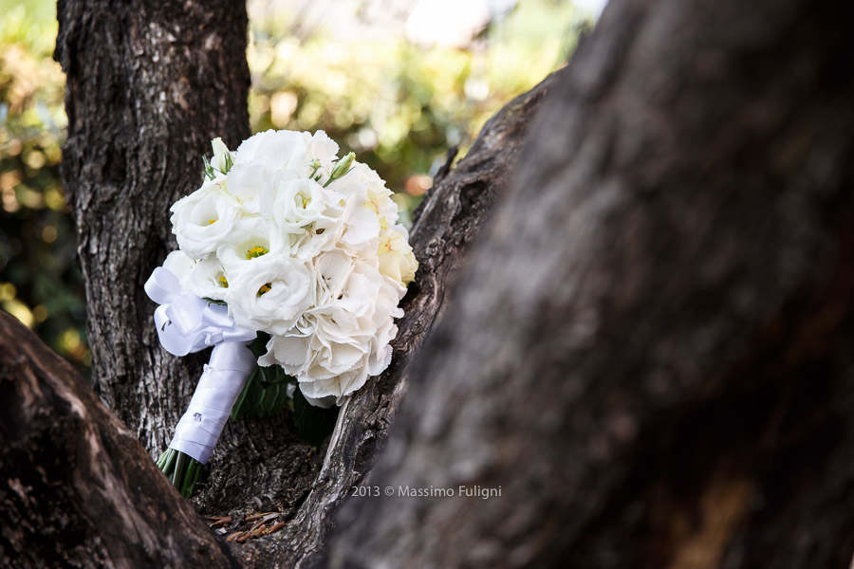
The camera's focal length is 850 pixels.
how long is the bridal bouquet @ (279, 284) actually, not in the image
Use millimeters. A rough figure will do. roughly 322 mm
To grasp the white satin ribbon @ (221, 367), what opening width is needed? Use millimeters. A rough figure will do. roughly 74 mm
Could you tell me the width of the bridal bouquet @ (279, 284)? Use millimeters. A rough figure will do. roughly 205 mm
Measure the white satin ribbon @ (221, 367) for me, longest side. Use millimeters. A rough figure will do. roughly 169 mm
Tell me how far it is between the bridal bouquet @ (279, 284) and the white satin ribbon @ (221, 367). Use millimeters. A rough figure will do. roughly 127 mm
What is the distance between the camera and the white lisianthus flower @ (269, 293)? Use millimeters. A rough figure will do. roughly 672 mm
how wide would u say the white lisianthus flower @ (269, 293) is
Use millimeters. A rough figure will do. roughly 70 mm
